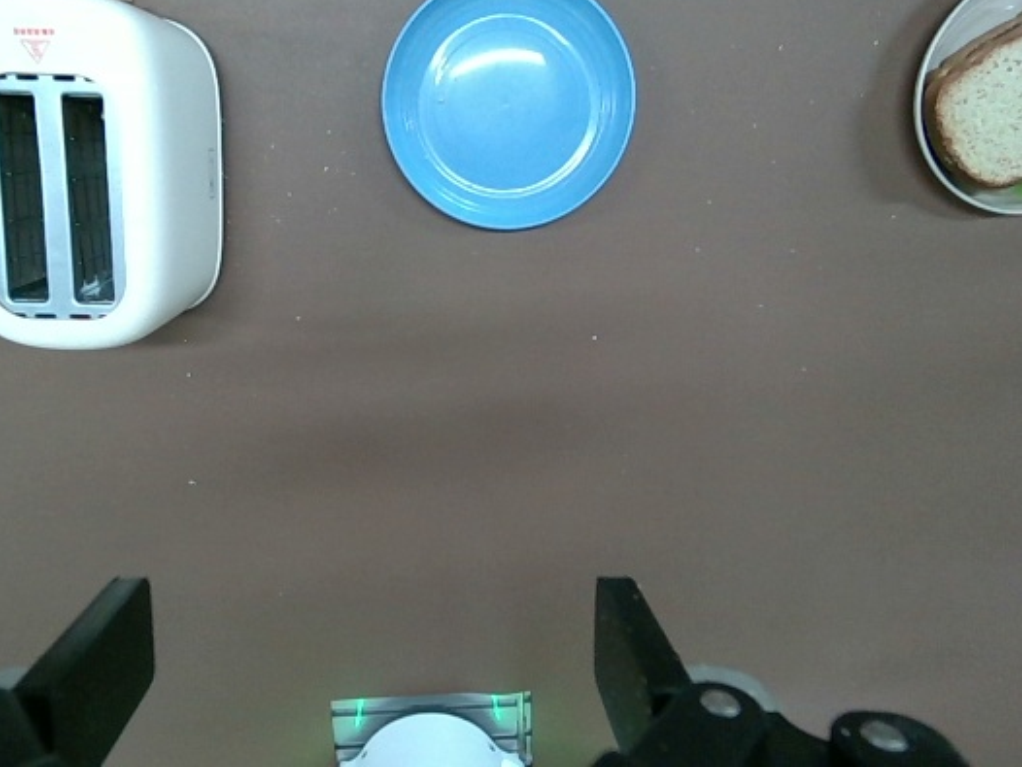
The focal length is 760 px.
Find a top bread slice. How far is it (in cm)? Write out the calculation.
Location: (982, 98)
Endpoints: (981, 35), (981, 185)
Span in the image = 185 - 35 = 150 px
Real span: about 11.8 cm
Distance = focal length * real span / span in the image = 760 * 11.8 / 150 = 59.8 cm
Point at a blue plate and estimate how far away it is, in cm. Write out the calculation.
Location: (510, 72)
Endpoints: (383, 99), (634, 99)
Span in the image = 634 - 383 = 251 px
Real span: about 19.7 cm
Distance = focal length * real span / span in the image = 760 * 19.7 / 251 = 59.6 cm
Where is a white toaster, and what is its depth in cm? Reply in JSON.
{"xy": [82, 208], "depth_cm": 48.2}
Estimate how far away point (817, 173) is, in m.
0.631
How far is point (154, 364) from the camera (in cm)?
65.4
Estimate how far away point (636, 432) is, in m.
0.678
